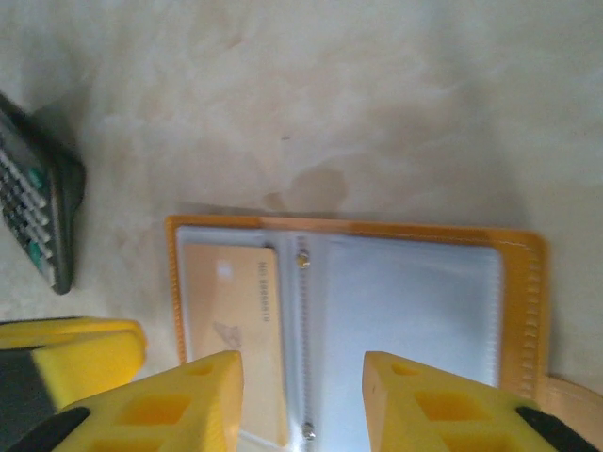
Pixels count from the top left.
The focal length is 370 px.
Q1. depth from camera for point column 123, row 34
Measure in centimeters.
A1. 20.3 cm.

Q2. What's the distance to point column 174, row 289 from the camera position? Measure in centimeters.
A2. 19.0 cm.

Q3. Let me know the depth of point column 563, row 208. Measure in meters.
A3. 0.094 m.

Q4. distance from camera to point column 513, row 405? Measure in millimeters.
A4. 64 mm.

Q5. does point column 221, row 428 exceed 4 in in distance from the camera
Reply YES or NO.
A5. NO.

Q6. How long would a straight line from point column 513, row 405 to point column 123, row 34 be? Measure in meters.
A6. 0.239 m.

